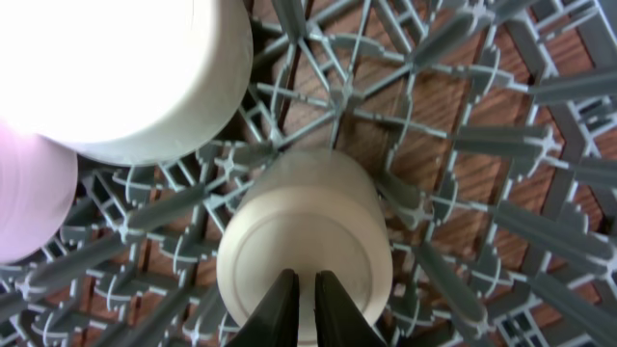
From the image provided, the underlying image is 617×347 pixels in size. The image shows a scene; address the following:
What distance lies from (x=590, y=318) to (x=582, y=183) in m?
0.085

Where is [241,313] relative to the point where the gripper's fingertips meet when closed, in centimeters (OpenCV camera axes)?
(-2.1, 1.3, 1.0)

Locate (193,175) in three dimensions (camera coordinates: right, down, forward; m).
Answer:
(-0.072, 0.002, 0.202)

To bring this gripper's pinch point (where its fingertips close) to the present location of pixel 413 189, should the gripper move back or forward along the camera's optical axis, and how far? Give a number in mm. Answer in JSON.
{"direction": "forward", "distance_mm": 37}

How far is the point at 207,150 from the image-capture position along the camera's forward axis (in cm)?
18.9

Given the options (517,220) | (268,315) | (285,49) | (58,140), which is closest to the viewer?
(268,315)

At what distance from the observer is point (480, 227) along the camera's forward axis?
0.675 ft

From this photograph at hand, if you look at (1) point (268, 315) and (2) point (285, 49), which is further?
(2) point (285, 49)

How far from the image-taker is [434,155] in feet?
0.663

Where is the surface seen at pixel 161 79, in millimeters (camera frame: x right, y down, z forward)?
(-54, -35, 117)

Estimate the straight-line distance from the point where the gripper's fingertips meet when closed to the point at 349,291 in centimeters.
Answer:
1.5

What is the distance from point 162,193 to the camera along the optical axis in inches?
8.17

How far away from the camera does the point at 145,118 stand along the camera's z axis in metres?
0.120

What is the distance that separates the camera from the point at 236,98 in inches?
6.14

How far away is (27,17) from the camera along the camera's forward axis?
0.113 metres

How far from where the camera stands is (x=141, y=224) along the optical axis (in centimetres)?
12.9

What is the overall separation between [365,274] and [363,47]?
0.414ft

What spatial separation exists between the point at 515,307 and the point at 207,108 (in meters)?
0.215

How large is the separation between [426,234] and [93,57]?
0.192m

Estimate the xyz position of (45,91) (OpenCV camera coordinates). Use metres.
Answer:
(-0.097, -0.030, 0.115)

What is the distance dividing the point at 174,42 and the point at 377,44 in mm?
104

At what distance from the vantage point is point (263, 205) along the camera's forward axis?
10.1 centimetres

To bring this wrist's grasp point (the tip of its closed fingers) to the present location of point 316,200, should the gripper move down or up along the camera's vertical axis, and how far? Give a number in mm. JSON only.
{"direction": "up", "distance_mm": 26}

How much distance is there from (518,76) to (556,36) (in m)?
0.029

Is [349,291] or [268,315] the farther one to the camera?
[349,291]

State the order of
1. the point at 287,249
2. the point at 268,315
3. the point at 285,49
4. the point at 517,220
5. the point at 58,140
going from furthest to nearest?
the point at 285,49 > the point at 517,220 > the point at 58,140 > the point at 287,249 > the point at 268,315
